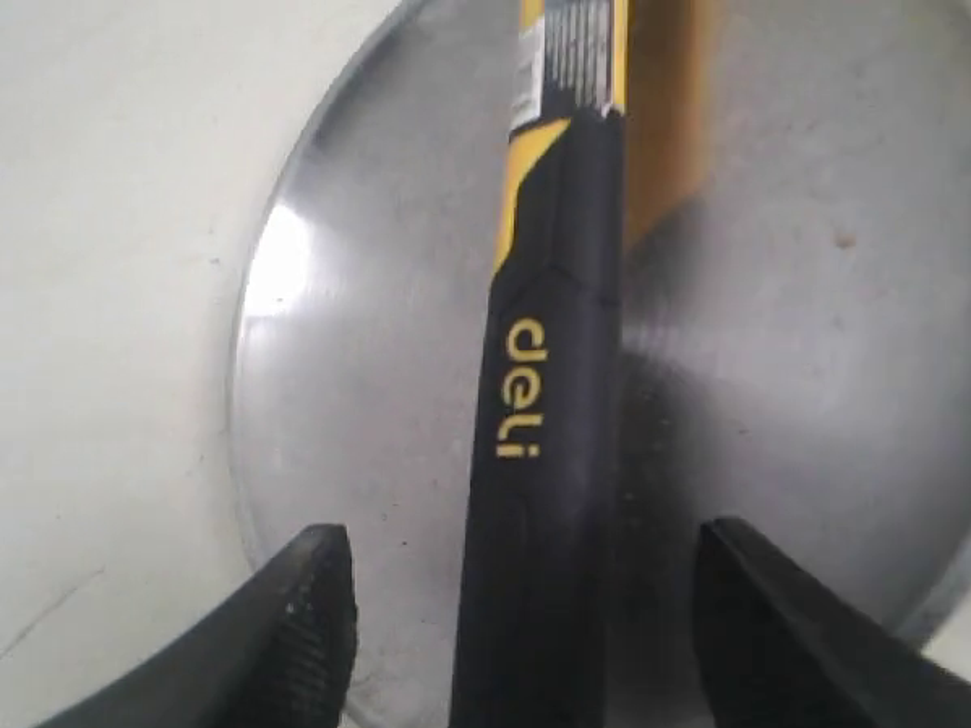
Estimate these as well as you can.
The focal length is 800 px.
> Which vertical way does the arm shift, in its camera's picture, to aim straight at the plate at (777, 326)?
Up, in the camera frame.
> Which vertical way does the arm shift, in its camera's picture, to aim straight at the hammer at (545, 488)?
Up, in the camera frame.
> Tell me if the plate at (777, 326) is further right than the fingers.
yes
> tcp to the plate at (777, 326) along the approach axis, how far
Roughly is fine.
Roughly 6cm.
